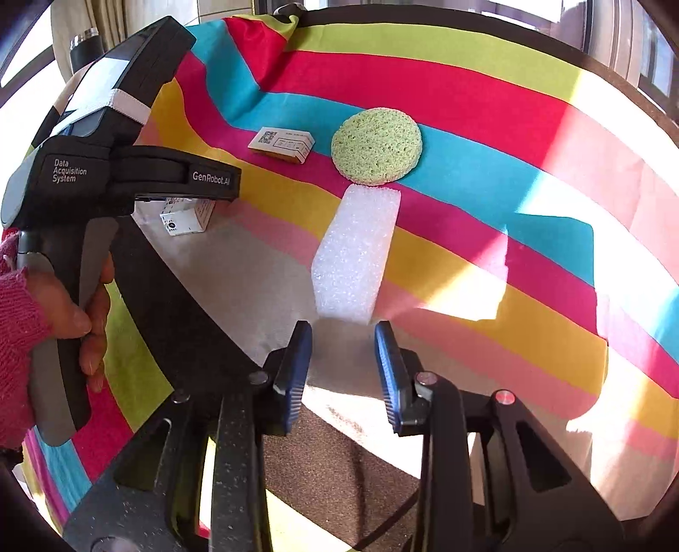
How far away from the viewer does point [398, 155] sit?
21.6 cm from the camera.
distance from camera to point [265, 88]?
Point [265, 88] sits about 28.9 cm away.
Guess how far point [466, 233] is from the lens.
18.7 cm, roughly.
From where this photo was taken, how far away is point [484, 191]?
About 19.7 cm.
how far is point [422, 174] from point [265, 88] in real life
I get 24.9 cm.
